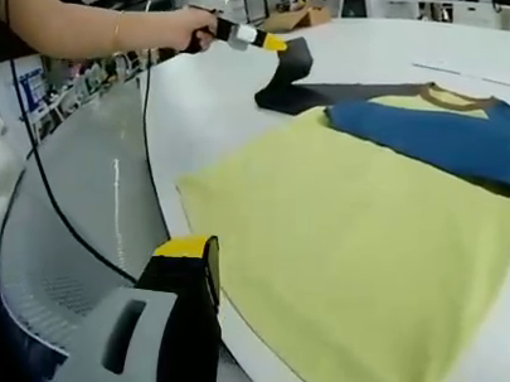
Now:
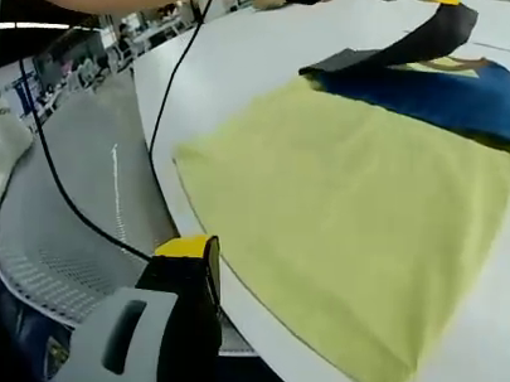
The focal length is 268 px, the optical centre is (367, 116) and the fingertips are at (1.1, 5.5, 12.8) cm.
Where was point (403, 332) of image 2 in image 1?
[406, 380]
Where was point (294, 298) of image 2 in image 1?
[297, 339]
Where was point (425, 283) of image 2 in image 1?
[428, 334]
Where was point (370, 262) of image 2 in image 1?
[375, 309]
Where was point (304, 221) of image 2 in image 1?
[308, 263]
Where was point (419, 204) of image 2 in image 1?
[426, 253]
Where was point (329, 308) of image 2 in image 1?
[333, 351]
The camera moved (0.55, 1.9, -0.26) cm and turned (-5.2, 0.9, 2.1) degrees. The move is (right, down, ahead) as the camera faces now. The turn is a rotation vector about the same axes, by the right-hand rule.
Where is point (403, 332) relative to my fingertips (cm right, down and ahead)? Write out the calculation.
In image 1: (406, 380)
Lens distortion: too large to triangulate
Depth ≈ 11.9 cm
Right of the camera ≈ 2.2 cm
Down from the camera ≈ 12.8 cm
Offset = (right, down, depth) − fingertips = (2.2, 12.8, 11.9) − (1.1, 5.5, 12.8) = (1.1, 7.3, -0.9) cm
Between the fingers? no
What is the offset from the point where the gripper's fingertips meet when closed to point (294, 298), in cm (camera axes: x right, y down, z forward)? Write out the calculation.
In image 1: (297, 339)
Lens distortion: too large to triangulate
Depth ≈ 14.6 cm
Right of the camera ≈ -5.0 cm
Down from the camera ≈ 12.3 cm
Offset = (right, down, depth) − fingertips = (-5.0, 12.3, 14.6) − (1.1, 5.5, 12.8) = (-6.1, 6.8, 1.8) cm
Between the fingers? no
